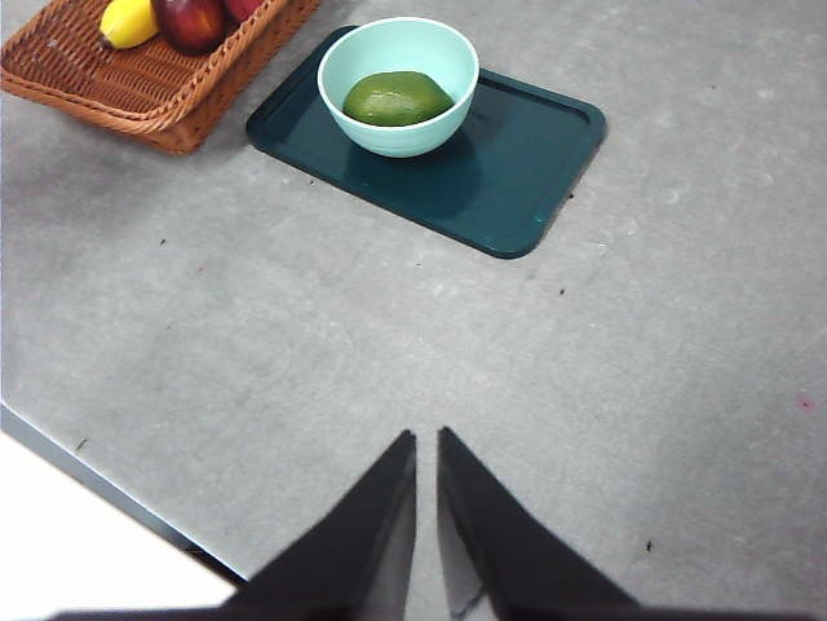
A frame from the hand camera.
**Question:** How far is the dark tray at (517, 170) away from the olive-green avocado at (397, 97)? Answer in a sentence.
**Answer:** The distance of the dark tray from the olive-green avocado is about 4.3 inches.

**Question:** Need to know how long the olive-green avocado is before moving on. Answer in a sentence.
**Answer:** In real life, the olive-green avocado is about 3.1 inches long.

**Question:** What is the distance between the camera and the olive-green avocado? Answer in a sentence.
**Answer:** In camera coordinates, the olive-green avocado has a depth of 16.9 inches.

